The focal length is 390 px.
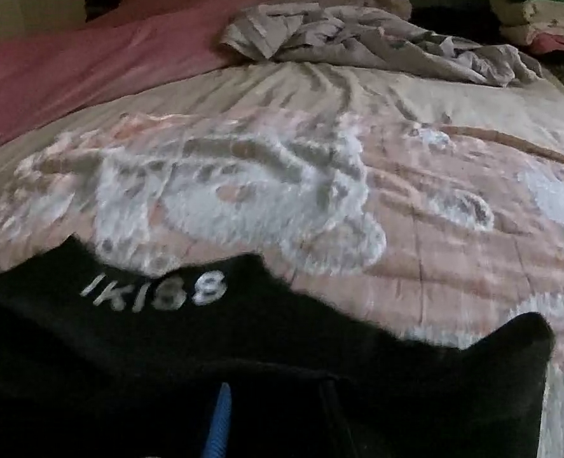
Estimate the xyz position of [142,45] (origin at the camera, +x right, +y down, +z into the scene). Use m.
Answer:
(-0.302, -0.423, 0.769)

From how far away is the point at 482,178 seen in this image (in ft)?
1.164

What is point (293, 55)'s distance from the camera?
813 mm

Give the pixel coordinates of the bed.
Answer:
(468, 209)

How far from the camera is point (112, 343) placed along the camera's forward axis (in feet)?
0.617

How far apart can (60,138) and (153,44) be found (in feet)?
1.288

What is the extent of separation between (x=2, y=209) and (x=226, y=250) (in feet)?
0.985

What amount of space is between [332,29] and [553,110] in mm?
514

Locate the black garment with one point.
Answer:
[163, 363]

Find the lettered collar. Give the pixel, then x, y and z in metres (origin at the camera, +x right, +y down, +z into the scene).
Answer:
[158, 289], at (-0.072, 0.034, 0.216)

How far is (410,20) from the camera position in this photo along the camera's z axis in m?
1.407

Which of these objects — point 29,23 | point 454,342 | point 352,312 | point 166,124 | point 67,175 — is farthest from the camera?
point 29,23

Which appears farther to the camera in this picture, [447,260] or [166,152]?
[166,152]

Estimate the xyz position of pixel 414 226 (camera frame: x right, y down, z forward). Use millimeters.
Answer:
(100, -4, 284)

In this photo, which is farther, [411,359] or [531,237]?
[531,237]

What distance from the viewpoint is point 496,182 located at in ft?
1.141

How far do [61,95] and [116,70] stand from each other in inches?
4.88

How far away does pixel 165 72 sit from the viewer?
0.759 meters

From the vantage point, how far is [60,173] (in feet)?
1.328

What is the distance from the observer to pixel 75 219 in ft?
1.039
